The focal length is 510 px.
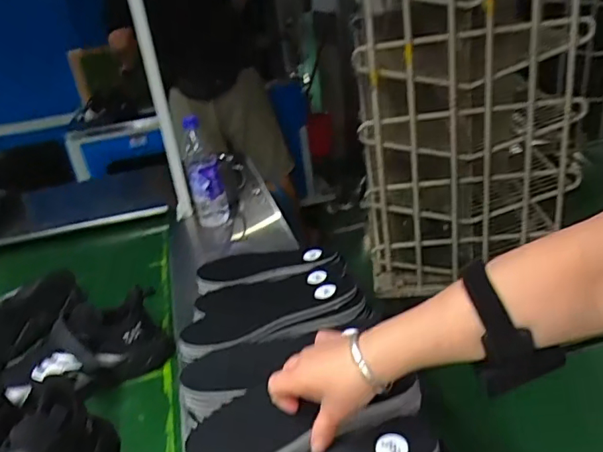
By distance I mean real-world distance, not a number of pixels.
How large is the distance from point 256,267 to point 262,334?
16.7 centimetres

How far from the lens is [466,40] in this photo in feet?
4.716

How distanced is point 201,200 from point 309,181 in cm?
131.0

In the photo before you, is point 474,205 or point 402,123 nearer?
point 402,123

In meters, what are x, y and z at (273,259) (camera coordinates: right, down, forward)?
(-0.043, 0.051, 0.779)

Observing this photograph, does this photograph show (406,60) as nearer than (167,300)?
No

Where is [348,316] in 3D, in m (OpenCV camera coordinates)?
(0.059, 0.114, 0.647)

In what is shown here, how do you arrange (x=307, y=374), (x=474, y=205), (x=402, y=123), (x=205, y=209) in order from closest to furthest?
(x=307, y=374)
(x=205, y=209)
(x=402, y=123)
(x=474, y=205)

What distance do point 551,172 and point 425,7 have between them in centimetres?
64.2

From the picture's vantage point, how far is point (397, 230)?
162.4 cm

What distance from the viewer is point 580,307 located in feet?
1.152

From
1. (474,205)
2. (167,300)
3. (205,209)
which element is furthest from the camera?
(474,205)

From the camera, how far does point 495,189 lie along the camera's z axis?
157.2 cm

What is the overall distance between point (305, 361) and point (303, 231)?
1.614 meters

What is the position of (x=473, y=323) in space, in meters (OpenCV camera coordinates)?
(0.130, 0.074, 0.388)

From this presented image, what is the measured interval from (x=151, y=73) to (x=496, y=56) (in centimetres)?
92.6

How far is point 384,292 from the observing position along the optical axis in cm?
168.7

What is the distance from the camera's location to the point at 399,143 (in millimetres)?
1470

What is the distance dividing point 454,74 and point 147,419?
1.249 meters

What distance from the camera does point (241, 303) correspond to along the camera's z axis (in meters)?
0.761

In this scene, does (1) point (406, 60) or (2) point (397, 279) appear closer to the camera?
(1) point (406, 60)

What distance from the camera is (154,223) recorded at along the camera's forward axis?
45.75 inches

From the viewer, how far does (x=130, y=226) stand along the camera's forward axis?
3.791ft
